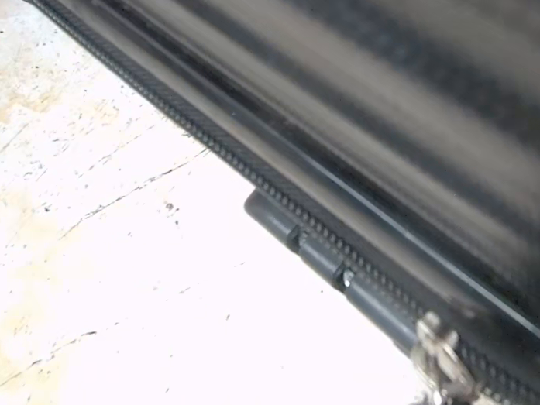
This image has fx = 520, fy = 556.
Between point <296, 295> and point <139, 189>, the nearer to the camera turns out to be point <296, 295>.
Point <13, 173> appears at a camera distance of 12 inches.
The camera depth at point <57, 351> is 10 inches.
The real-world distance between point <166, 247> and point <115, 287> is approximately 1 inch.
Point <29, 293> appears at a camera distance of 11 inches.
